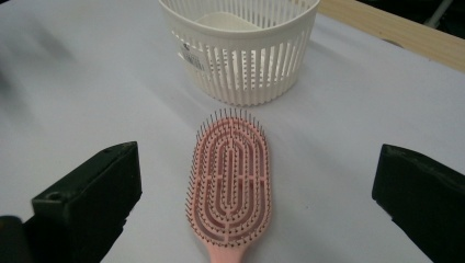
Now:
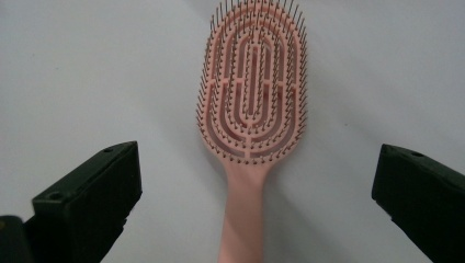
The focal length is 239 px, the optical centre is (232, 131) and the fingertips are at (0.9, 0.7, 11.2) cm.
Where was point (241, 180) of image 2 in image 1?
[221, 261]
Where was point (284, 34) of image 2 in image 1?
[252, 139]
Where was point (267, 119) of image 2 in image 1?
[241, 208]
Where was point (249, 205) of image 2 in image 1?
out of view
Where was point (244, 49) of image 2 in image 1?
[222, 153]
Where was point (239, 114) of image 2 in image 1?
[220, 204]
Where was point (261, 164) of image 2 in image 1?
[238, 246]
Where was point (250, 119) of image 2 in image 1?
[228, 208]
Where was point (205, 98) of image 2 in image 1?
[193, 192]
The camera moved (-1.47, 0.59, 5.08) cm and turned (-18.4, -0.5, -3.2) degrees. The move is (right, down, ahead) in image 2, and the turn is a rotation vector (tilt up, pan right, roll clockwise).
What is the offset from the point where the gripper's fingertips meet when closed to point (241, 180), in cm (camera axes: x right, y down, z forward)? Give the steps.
Match in image 1: (221, 261)
Lens distortion: small
With the camera's turn undone = (221, 261) rotated by (18.4, 0.5, 3.2) degrees = (220, 173)
Parallax in x = 220 - 241 = -21 px
Pixels from centre = 220 - 232 = -12 px
Depth = (focal length · move right - pixels from centre · move ahead) / parallax = (239 · (-1.47) - (-12) · 5.08) / (-21) = (-351.33 - (-60.96)) / (-21) = -290.37 / (-21) = 13.8 cm
Right of the camera = (x - centre x) · depth / focal length = (241 - 232) · 13.8 / 239 = 0.5 cm
Down from the camera = (y - centre y) · depth / focal length = (180 - 131) · 13.8 / 239 = 2.8 cm
From the fingertips = (right, down, depth) - fingertips = (0.5, 2.8, 13.8) - (0.9, 0.7, 11.2) = (-0.4, 2.1, 2.6) cm
Between the fingers? no
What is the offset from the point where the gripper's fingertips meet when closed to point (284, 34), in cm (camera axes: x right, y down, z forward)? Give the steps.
Match in image 1: (252, 139)
Lens distortion: small
With the camera's turn undone = (252, 139) rotated by (18.4, 0.5, 3.2) degrees = (257, 62)
Parallax in y = 62 - 34 = 28 px
Pixels from centre = 62 - 131 = -69 px
Depth = (focal length · move down - pixels from centre · move ahead) / parallax = (239 · 0.59 - (-69) · 5.08) / 28 = (141.01 - (-350.52)) / 28 = 491.53 / 28 = 17.6 cm
Right of the camera = (x - centre x) · depth / focal length = (284 - 232) · 17.6 / 239 = 3.8 cm
Down from the camera = (y - centre y) · depth / focal length = (34 - 131) · 17.6 / 239 = -7.1 cm
From the fingertips = (right, down, depth) - fingertips = (3.8, -7.1, 17.6) - (0.9, 0.7, 11.2) = (2.9, -7.8, 6.4) cm
Between the fingers? no
